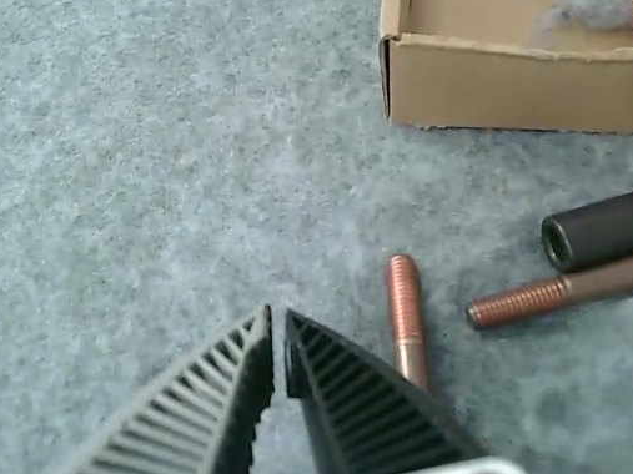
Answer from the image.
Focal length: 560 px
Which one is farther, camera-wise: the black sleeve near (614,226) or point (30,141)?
point (30,141)
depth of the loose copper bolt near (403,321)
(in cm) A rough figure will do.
approx. 16 cm
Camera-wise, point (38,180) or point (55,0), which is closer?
point (38,180)
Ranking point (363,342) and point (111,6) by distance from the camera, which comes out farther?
point (111,6)
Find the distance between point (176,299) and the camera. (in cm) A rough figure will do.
approx. 18 cm
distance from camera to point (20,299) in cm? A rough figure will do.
approx. 20 cm
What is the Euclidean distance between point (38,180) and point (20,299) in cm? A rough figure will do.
approx. 5 cm
